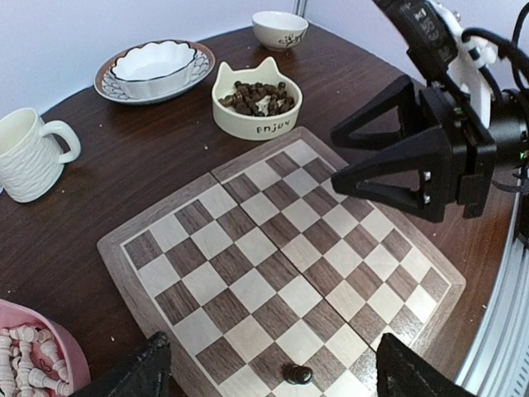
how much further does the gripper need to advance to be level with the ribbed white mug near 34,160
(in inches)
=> 7.1 inches
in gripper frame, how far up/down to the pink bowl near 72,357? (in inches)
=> down 3.9 inches
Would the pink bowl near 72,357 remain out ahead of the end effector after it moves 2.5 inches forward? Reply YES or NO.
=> NO
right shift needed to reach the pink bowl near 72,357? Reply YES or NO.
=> NO
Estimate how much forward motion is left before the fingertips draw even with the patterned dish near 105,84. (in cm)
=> 33.9 centimeters
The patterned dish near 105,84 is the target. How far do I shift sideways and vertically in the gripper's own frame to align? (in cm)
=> left 26.8 centimeters; up 11.6 centimeters
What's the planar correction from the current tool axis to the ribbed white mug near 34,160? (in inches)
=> left 11.3 inches; up 1.4 inches
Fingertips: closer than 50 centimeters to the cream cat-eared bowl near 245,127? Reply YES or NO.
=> YES
